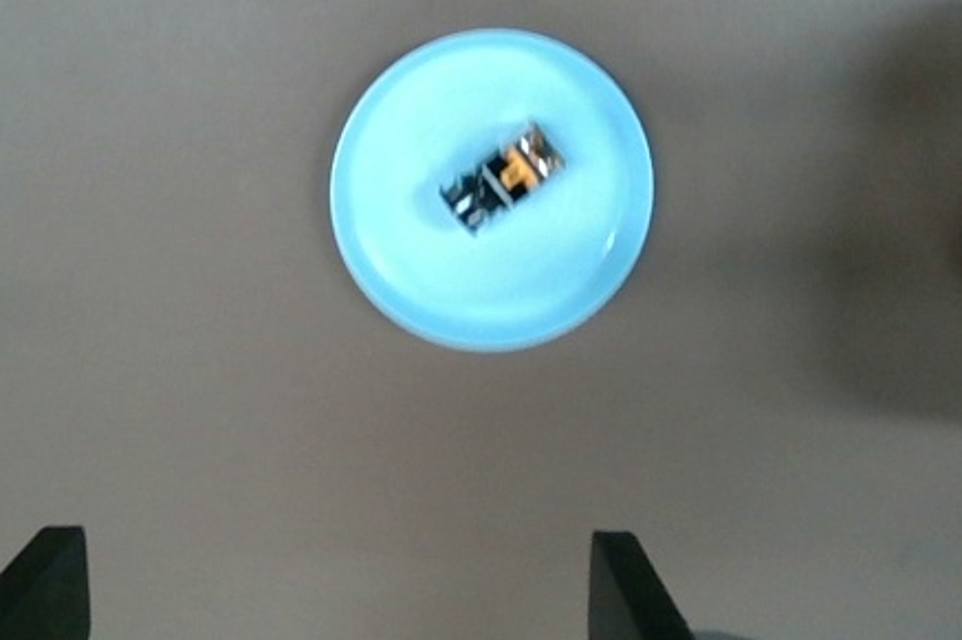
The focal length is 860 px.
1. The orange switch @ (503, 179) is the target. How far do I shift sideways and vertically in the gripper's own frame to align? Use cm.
Right by 7.1 cm / up by 7.7 cm.
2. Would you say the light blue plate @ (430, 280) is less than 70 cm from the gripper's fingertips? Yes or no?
Yes.
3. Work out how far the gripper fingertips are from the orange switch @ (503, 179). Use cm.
Approximately 33.6 cm.
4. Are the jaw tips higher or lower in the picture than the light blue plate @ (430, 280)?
Lower.
